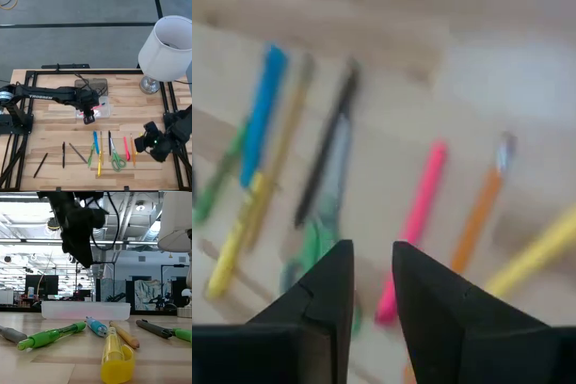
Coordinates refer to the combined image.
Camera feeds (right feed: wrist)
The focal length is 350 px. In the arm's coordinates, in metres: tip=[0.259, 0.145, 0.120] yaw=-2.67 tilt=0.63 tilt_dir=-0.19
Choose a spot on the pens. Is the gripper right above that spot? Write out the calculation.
Pens: at (418, 230)
Going straight down, the gripper lands at: (461, 223)
Gap right in the image ~ -0.029 m
Gap up in the image ~ -0.006 m
Image right, in the arm's axes = (cos(yaw), sin(yaw)) = (cos(-2.67), sin(-2.67)) = (-0.891, -0.454)
Image up, in the arm's axes = (-sin(yaw), cos(yaw)) = (0.454, -0.891)
Move = gap right * image right + gap up * image up = -0.029 * (-0.891, -0.454) + (-0.006) * (0.454, -0.891) = (0.023, 0.019) m
New position = tip + move = (0.259, 0.145) + (0.023, 0.019) = (0.282, 0.164) m
Distance to move = sqrt(0.023**2 + 0.019**2) = 0.030 m
Lined up (within 0.02 m)? 0.030 >= 0.02, so no
